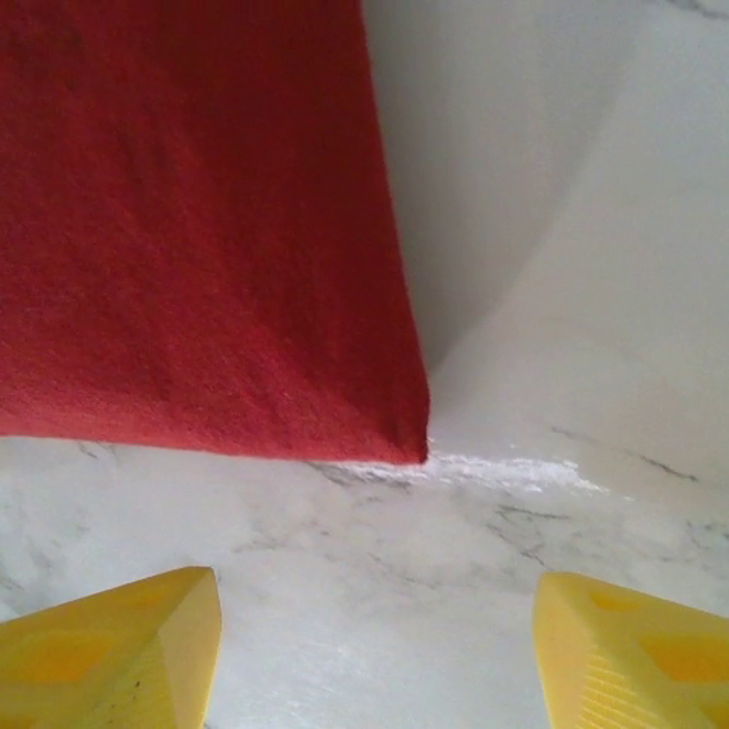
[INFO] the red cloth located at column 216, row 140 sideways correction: left: 2.7 cm
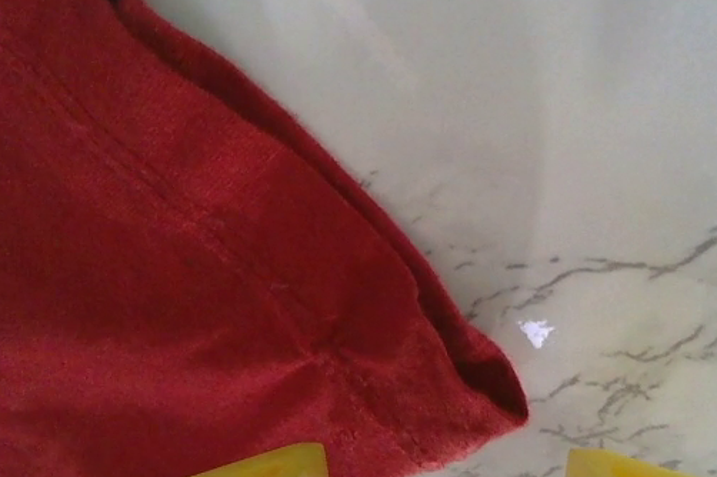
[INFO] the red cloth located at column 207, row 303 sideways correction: left: 4.7 cm
